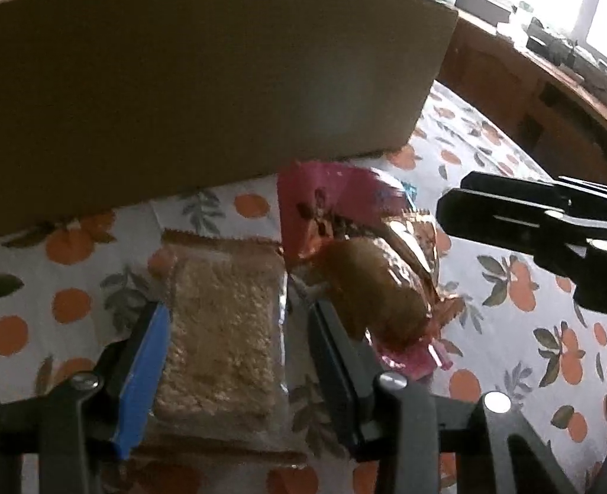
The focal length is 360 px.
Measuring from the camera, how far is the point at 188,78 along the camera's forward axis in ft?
0.47

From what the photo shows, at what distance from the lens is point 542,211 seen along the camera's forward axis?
113 millimetres

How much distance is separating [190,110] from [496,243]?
0.15m

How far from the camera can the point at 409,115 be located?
256mm

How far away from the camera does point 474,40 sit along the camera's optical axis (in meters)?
1.16

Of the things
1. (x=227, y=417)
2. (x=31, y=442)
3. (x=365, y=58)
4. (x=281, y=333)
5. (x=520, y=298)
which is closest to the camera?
(x=31, y=442)

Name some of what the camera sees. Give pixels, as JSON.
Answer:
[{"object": "clear cracker packet", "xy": [223, 347]}]

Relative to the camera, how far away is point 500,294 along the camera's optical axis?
0.690ft

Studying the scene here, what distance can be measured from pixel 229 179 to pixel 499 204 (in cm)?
15.1

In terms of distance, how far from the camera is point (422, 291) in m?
0.16

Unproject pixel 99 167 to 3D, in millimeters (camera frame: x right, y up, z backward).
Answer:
(-98, 38, -154)

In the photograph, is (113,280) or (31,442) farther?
(113,280)

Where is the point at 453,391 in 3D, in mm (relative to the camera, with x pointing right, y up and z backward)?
(77, -72, -161)

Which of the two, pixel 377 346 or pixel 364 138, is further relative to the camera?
pixel 364 138

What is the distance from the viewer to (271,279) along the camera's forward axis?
15.4 centimetres

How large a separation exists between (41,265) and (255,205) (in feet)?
0.41

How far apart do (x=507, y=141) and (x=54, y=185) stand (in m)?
0.44

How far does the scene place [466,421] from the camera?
73 millimetres
